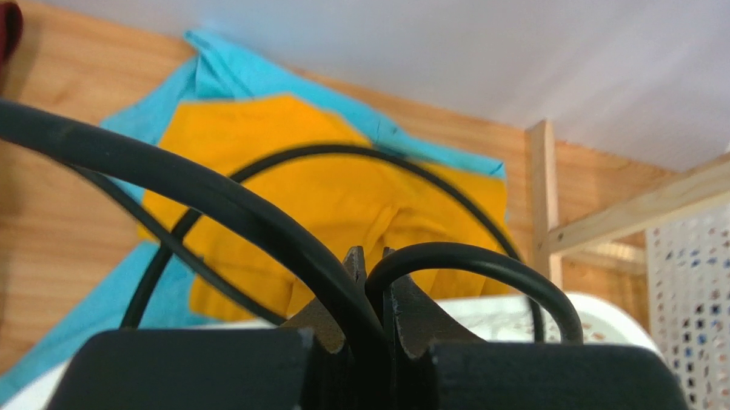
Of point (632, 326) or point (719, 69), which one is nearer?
point (632, 326)

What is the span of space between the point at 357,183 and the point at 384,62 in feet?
0.48

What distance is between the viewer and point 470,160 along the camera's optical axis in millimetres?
346

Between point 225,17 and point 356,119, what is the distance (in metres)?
0.14

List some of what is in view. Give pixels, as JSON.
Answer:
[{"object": "black cable", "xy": [211, 189]}]

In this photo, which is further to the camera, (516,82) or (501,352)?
(516,82)

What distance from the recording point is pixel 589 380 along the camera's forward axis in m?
0.03

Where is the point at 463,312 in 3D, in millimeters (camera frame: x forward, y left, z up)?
(207, -53, -58)

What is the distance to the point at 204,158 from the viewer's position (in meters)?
0.27

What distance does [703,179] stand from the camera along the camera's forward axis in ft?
0.73

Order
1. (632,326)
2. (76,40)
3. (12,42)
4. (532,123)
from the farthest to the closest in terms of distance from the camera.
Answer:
(532,123), (76,40), (12,42), (632,326)

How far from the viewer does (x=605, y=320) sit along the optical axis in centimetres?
22.6

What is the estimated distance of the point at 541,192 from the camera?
37.6 centimetres

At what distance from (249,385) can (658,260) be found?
38.0cm

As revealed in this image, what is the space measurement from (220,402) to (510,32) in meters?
0.34

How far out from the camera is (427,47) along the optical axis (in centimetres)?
33.4

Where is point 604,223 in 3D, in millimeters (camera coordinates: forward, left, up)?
(289, -181, -14)

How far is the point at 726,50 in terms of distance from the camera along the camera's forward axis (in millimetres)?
301
